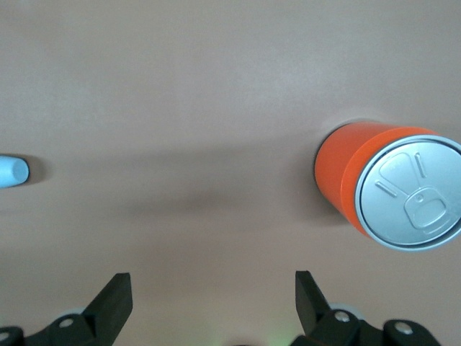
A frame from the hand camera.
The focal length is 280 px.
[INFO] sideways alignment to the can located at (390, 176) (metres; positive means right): 0.22
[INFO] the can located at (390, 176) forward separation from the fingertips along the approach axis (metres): 0.21
